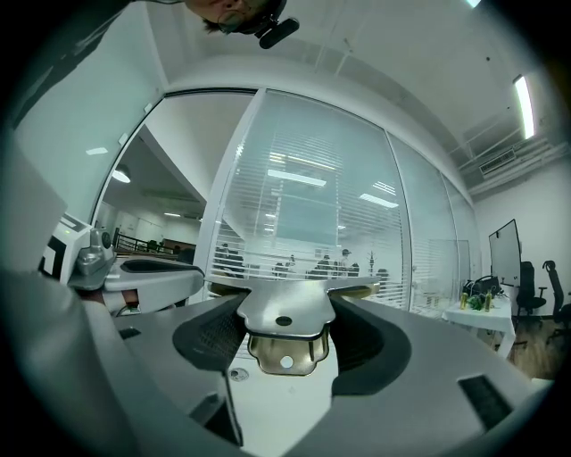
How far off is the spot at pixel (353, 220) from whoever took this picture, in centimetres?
64.0cm
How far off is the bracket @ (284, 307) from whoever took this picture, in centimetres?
7.3cm
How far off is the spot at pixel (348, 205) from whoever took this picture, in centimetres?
65.0cm
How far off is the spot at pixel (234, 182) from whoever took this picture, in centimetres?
57.1cm
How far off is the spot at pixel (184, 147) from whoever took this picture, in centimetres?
133.7cm
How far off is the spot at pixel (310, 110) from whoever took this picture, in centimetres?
77.2cm
